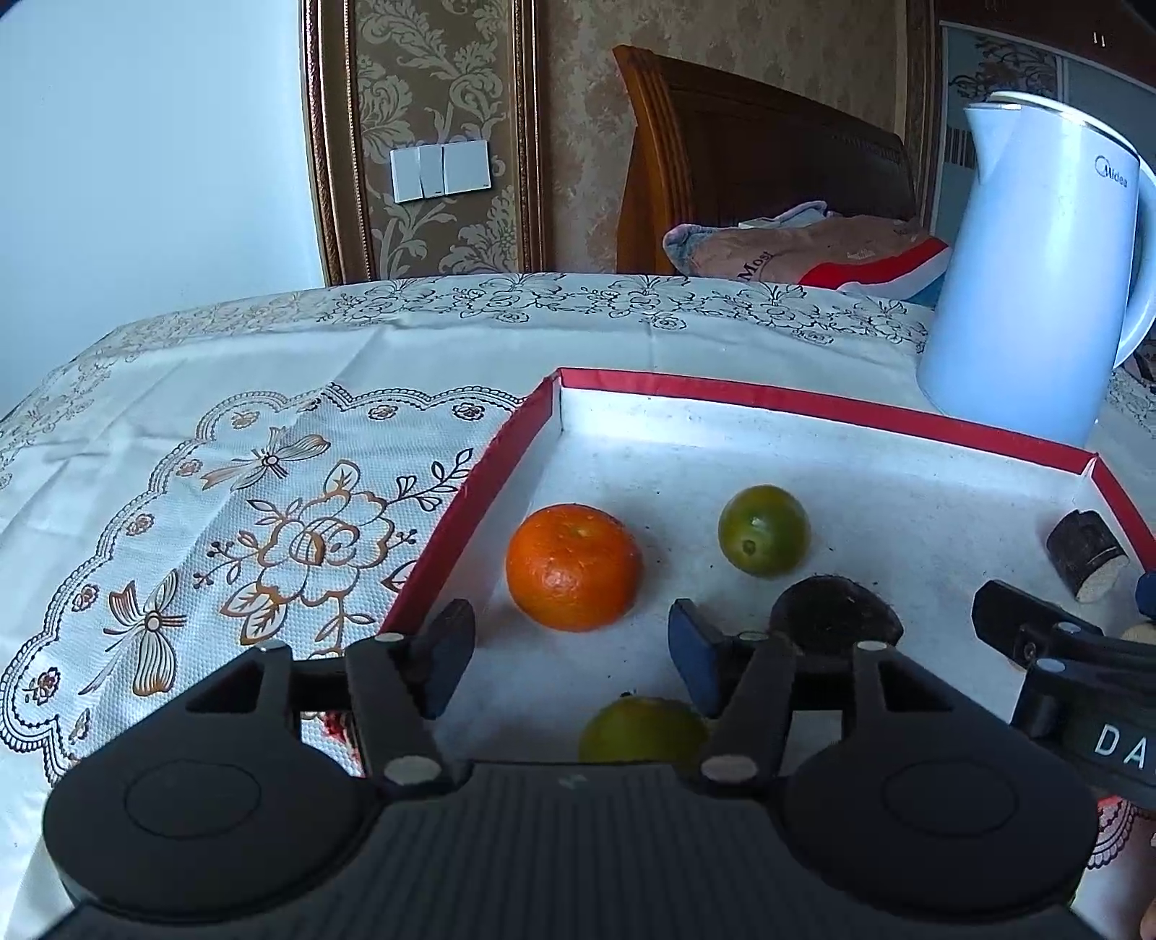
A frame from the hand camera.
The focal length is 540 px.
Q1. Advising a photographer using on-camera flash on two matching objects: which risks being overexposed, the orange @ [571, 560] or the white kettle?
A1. The orange.

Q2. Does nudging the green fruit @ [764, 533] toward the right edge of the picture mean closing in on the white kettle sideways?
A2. Yes.

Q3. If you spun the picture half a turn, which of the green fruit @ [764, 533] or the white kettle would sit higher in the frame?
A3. The green fruit.

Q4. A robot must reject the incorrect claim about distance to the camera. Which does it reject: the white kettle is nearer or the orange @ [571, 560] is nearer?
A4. The white kettle is nearer.

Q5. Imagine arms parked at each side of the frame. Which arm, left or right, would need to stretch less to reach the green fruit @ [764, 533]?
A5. Right.

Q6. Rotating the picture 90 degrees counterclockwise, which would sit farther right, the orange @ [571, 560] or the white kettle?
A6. The orange.

